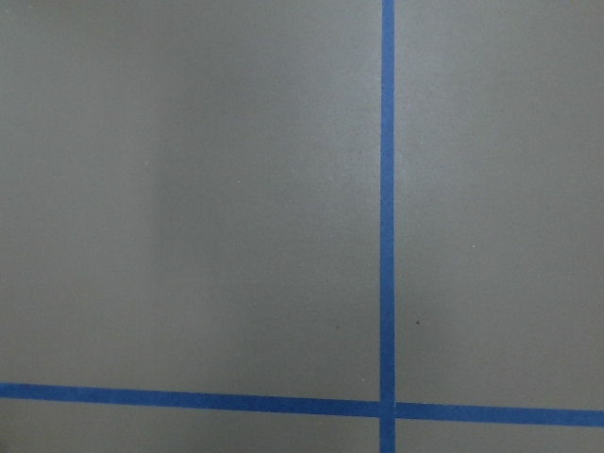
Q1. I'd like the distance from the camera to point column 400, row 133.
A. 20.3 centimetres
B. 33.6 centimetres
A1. B. 33.6 centimetres

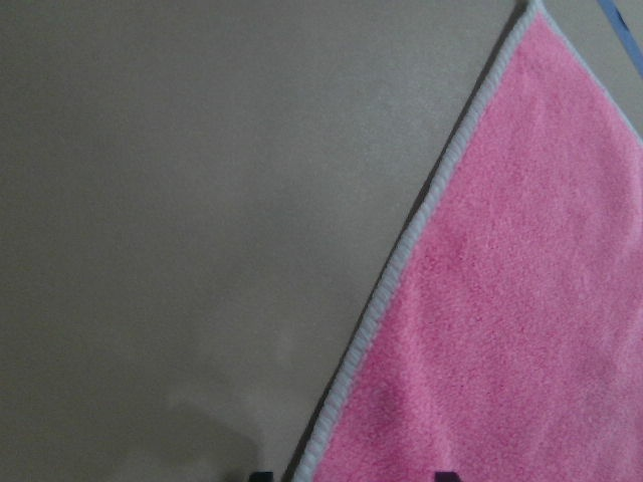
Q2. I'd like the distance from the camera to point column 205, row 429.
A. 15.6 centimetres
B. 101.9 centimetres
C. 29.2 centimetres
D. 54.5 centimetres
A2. A. 15.6 centimetres

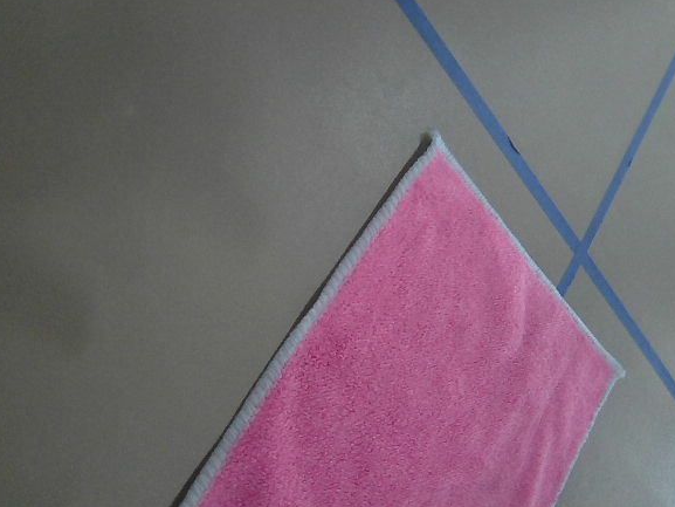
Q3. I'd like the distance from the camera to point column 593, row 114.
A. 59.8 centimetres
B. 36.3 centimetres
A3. B. 36.3 centimetres

